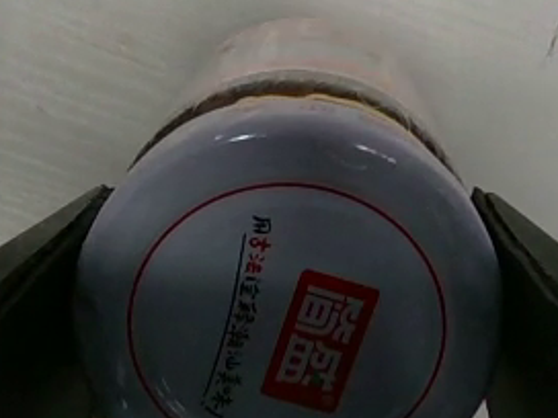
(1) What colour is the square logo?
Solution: The square logo is red.
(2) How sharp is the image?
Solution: Somewhat soft and grainy
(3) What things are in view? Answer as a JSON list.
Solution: ["jar with a printed lid", "two dark gripper fingers", "pale surface"]
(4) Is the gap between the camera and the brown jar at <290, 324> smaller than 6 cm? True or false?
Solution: False.
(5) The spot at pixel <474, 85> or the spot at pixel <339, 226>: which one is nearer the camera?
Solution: The spot at pixel <339, 226>.
